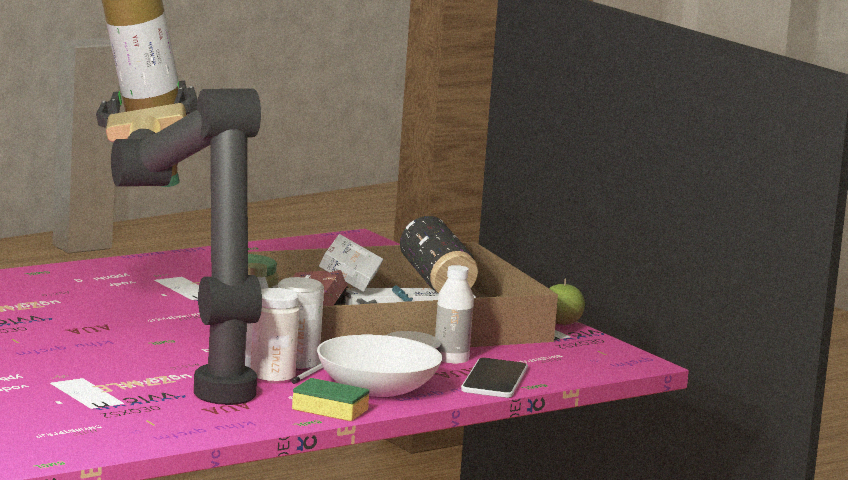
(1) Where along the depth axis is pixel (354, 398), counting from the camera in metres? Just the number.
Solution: 3.55
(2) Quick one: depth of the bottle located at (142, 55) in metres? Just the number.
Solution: 3.89
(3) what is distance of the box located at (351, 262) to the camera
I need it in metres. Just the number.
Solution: 3.98
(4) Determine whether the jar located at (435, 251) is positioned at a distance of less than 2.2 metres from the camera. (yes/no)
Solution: No.
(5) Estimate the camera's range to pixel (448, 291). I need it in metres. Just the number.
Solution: 3.81
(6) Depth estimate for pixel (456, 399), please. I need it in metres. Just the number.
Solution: 3.67
